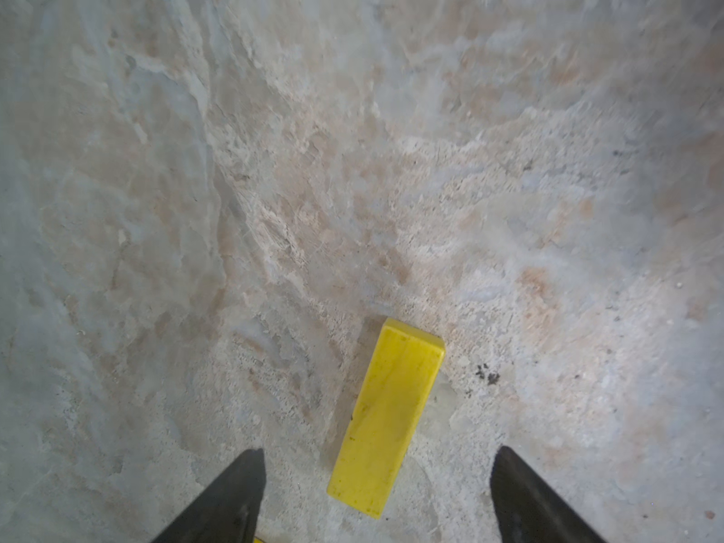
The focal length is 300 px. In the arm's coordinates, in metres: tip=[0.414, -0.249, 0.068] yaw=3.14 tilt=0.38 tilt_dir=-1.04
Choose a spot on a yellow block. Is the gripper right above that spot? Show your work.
Yellow block: at (411, 351)
Where the gripper would land: (395, 399)
Error right in the picture ≈ 0.006 m
Error up in the picture ≈ 0.020 m
Picture right, in the arm's axes = (cos(yaw), sin(yaw)) = (cos(3.14), sin(3.14)) = (-1.000, 0.002)
Picture up, in the arm's axes = (-sin(yaw), cos(yaw)) = (-0.002, -1.000)
Move = error right * picture right + error up * picture up = 0.006 * (-1.000, 0.002) + 0.020 * (-0.002, -1.000) = (-0.006, -0.020) m
Target = tip + move = (0.414, -0.249) + (-0.006, -0.020) = (0.408, -0.269) m
Distance to move = sqrt((-0.006)^2 + (-0.020)^2) = 0.021 m
Lined up (within 0.02 m)? 0.021 >= 0.02, so no
